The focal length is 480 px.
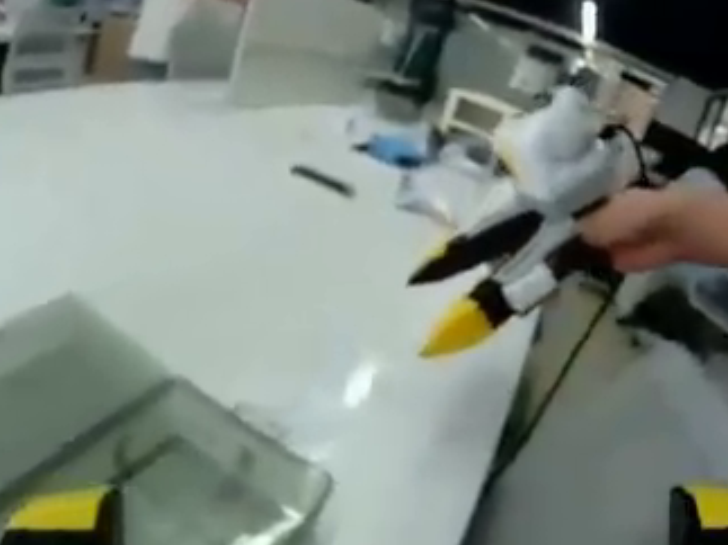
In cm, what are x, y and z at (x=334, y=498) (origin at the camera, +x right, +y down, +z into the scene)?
(-2.0, 14.1, 27.6)

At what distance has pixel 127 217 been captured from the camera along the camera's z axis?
0.509 m

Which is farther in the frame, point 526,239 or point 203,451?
point 526,239

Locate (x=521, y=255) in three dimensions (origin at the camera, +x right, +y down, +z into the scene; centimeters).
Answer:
(10.2, -1.1, 29.8)

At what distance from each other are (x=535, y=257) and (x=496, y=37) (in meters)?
5.727

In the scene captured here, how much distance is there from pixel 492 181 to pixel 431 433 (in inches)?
36.92

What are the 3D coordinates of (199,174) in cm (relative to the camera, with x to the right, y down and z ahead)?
(-24.7, -14.7, 68.0)

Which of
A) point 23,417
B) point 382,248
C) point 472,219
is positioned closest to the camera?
point 23,417

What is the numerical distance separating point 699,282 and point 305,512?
7.561 ft

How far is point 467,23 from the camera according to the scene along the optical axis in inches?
199.02

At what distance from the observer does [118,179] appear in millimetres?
594

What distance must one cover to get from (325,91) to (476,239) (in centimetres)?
130.0

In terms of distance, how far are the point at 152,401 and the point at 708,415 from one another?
31.0 cm

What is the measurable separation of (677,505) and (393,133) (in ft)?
3.824

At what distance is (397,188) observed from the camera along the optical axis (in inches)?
35.03

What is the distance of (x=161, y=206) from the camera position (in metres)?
0.556

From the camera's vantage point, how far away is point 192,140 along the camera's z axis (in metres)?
0.823

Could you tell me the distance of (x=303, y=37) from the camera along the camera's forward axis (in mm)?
1251

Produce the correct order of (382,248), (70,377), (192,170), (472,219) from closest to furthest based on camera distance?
1. (70,377)
2. (382,248)
3. (192,170)
4. (472,219)

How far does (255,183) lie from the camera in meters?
0.713

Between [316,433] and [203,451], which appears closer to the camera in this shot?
[203,451]

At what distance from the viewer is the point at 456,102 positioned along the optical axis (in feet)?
4.132

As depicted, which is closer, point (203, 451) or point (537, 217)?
point (203, 451)
